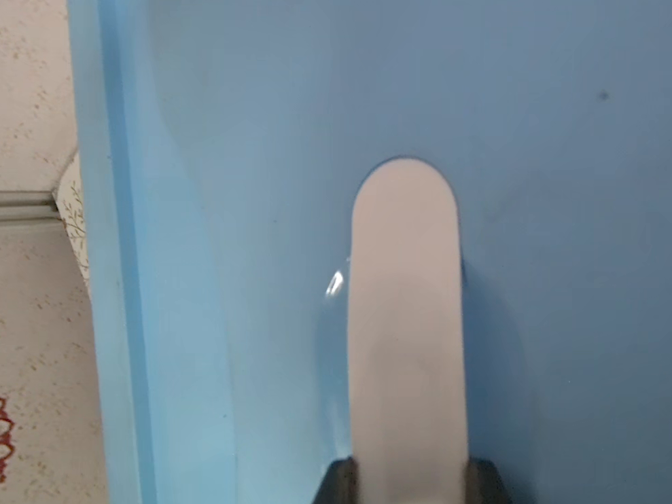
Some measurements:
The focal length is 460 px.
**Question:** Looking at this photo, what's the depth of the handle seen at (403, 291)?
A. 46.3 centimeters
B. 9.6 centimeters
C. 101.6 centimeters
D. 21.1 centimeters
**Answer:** B. 9.6 centimeters

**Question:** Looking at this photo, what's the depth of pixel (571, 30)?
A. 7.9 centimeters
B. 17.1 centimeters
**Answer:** A. 7.9 centimeters

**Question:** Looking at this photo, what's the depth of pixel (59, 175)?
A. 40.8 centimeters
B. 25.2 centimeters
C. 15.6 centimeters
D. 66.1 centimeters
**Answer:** D. 66.1 centimeters

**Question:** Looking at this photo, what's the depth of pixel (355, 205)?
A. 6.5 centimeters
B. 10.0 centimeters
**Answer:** B. 10.0 centimeters

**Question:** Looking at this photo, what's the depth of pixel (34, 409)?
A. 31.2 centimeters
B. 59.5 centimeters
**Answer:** B. 59.5 centimeters

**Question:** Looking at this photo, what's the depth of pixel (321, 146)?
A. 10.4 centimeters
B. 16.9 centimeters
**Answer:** A. 10.4 centimeters

